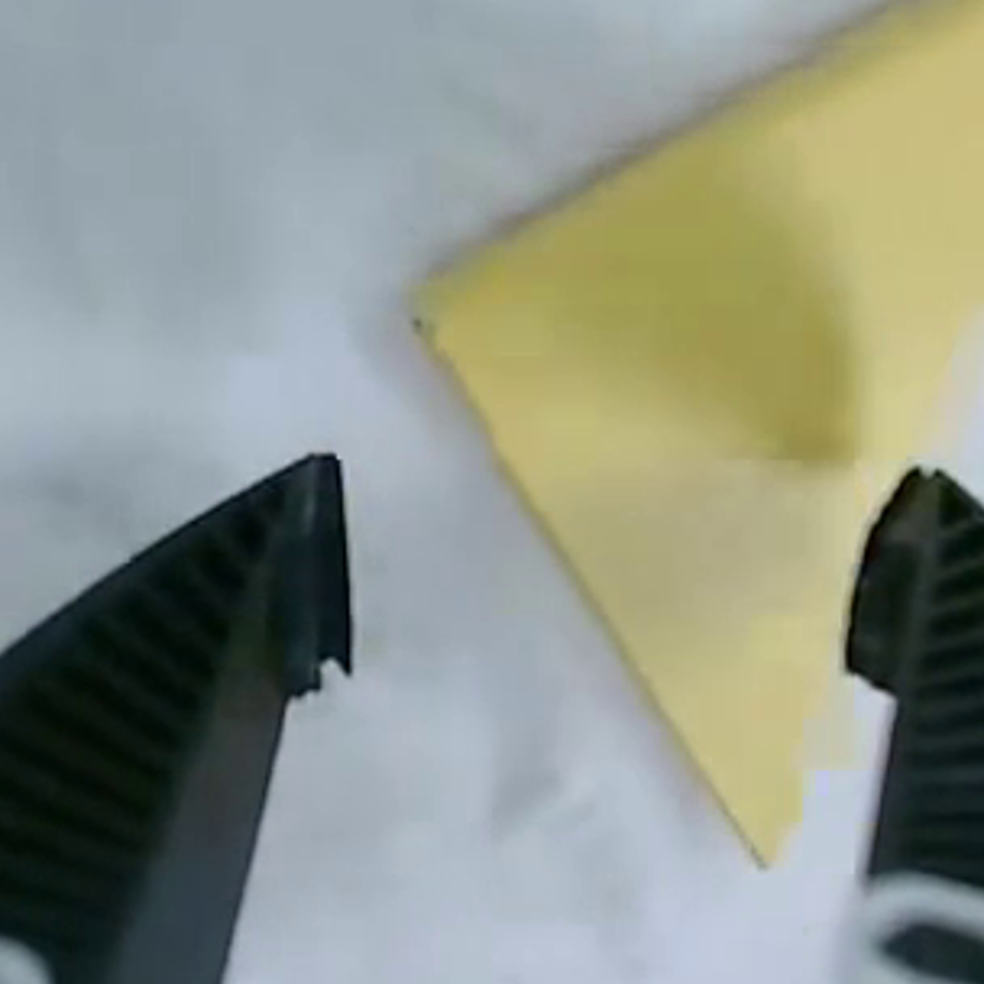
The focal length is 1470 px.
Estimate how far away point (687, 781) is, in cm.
16.7
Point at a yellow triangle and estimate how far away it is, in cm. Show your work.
Location: (707, 354)
Opposite edges: (550, 213), (959, 378)
Size in the image = sqrt((959 - 550)**2 + (378 - 213)**2) = 441 px
Actual size ~ 4.6 cm
Depth = focal length * actual size / size in the image = 1470 * 4.6 / 441 = 15.3 cm
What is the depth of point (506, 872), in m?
0.169
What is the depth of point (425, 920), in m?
0.171
